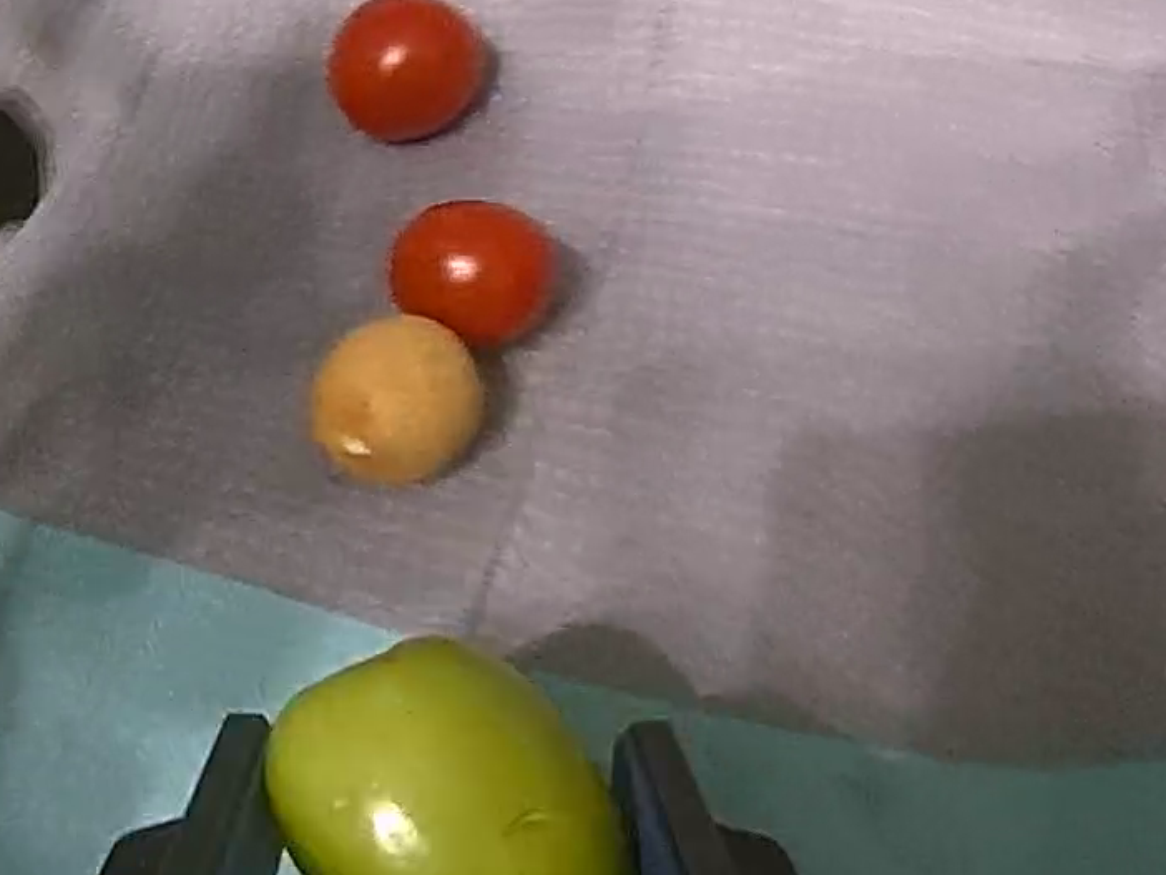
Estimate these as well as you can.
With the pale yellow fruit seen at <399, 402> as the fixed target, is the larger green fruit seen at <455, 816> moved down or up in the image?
up
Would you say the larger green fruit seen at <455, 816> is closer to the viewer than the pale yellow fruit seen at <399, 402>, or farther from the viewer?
closer
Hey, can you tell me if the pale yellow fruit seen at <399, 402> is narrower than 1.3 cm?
no
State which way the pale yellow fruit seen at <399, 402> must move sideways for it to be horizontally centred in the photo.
right
